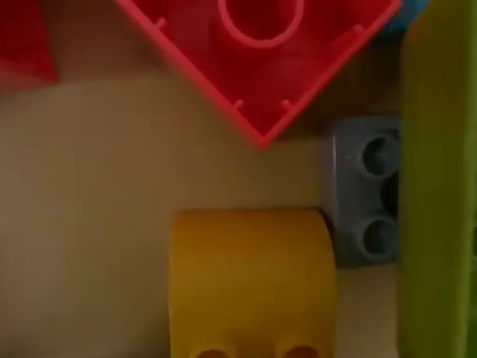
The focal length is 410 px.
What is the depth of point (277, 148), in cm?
9.2
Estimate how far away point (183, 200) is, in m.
0.091
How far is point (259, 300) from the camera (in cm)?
7.4
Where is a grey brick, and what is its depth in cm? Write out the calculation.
Pixel: (366, 191)
Edge pixels: (358, 267), (362, 117)
Apparent span = sqrt((362 - 358)^2 + (267 - 117)^2) = 150 px
Actual span ≈ 3.1 cm
Distance = focal length * actual span / apparent span = 410 * 3.1 / 150 = 8.5 cm
